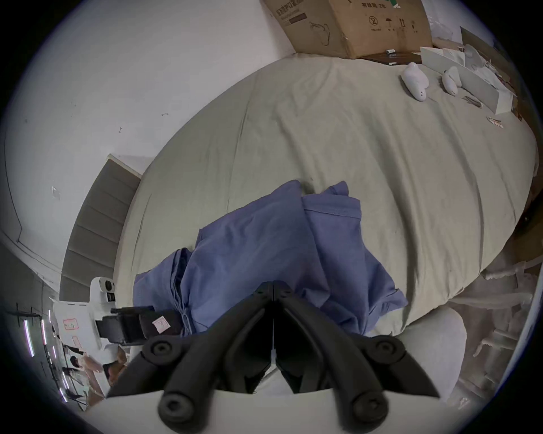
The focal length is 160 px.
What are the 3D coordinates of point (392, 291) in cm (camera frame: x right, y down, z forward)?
(9.7, 5.9, 9.6)

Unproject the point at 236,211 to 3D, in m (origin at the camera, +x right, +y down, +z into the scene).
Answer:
(-0.048, -0.008, 0.217)

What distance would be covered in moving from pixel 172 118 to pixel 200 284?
3.779ft

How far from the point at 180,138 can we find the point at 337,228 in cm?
90.7

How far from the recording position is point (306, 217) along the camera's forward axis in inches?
5.45

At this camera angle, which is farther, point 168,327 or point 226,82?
point 226,82

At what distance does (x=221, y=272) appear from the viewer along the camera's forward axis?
17.1 centimetres

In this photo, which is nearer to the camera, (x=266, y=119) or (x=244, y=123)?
(x=266, y=119)

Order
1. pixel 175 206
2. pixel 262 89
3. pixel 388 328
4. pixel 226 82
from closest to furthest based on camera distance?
pixel 388 328 → pixel 175 206 → pixel 262 89 → pixel 226 82

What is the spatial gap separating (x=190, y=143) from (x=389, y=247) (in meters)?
0.657

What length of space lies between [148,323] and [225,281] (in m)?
0.127

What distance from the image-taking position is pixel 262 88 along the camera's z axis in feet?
1.459

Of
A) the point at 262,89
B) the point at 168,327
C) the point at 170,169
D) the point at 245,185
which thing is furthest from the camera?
the point at 170,169

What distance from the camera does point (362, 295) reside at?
0.321 ft

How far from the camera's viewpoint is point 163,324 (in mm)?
147

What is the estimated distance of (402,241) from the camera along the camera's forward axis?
0.112m

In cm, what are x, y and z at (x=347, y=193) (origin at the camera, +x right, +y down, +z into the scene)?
(7.9, -2.5, 15.5)

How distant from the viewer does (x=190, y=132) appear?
623 mm

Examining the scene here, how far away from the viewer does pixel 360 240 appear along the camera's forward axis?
4.85 inches

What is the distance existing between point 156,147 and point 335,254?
4.448 ft

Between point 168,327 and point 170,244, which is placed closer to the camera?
point 168,327

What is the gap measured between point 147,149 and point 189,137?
0.712 m

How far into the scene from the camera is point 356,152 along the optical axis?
0.568 ft
